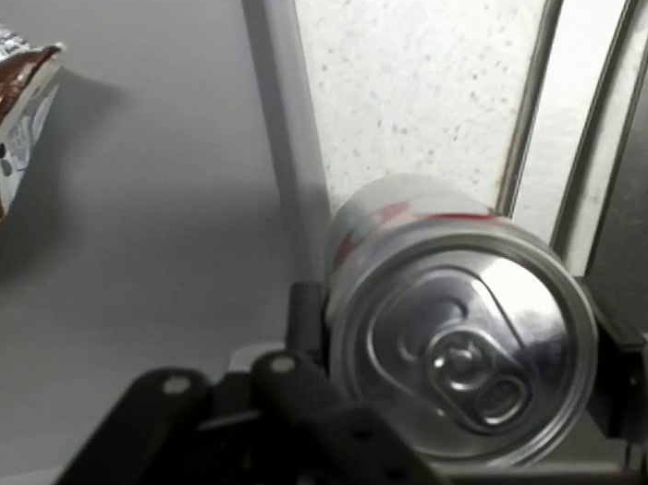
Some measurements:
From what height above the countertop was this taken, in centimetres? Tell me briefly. It's 28.8 cm up.
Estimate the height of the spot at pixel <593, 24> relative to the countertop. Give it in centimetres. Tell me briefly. Its height is 0.0 cm.
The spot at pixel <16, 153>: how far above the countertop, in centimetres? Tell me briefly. It's 3.6 cm up.
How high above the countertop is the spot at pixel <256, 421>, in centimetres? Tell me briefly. Its height is 18.4 cm.
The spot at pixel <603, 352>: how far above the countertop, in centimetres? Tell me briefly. It's 15.5 cm up.
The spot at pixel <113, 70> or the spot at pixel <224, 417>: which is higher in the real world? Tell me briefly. It's the spot at pixel <224, 417>.
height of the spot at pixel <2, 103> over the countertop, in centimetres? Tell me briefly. Its height is 5.5 cm.
